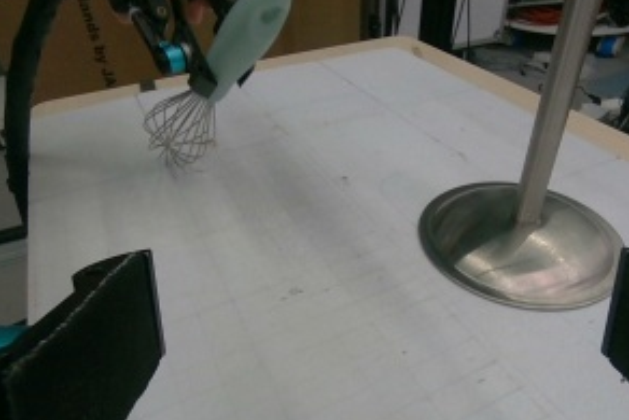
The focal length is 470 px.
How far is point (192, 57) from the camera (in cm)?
26.2
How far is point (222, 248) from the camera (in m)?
0.347
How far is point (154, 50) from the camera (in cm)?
26.1
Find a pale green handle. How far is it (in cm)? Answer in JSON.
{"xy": [253, 22], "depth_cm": 21.6}
